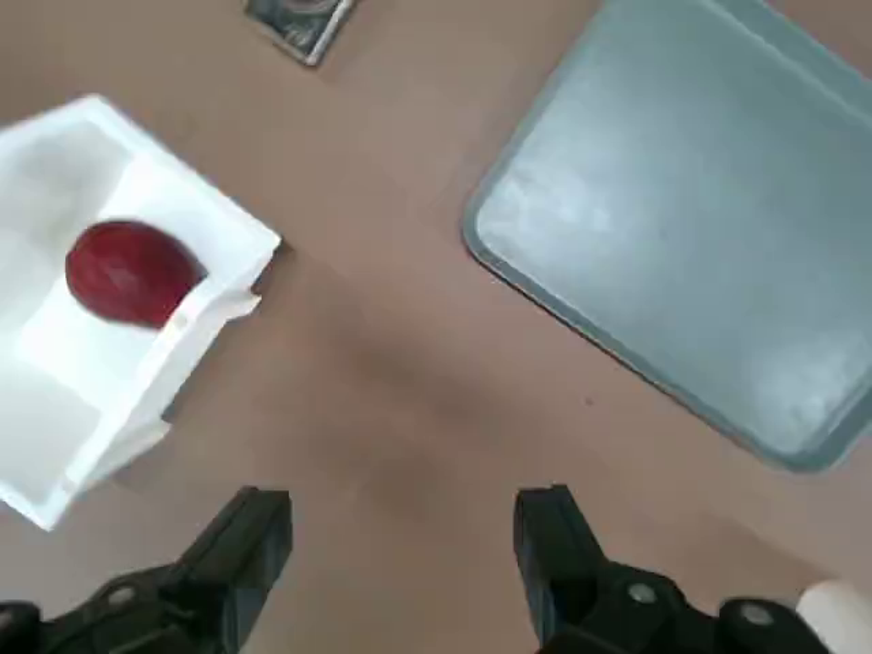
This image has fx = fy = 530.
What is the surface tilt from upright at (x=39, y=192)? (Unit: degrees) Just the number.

0

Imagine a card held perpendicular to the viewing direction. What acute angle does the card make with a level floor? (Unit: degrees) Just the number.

10

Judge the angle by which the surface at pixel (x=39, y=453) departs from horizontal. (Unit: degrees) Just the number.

89

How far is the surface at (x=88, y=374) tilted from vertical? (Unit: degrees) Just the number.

90

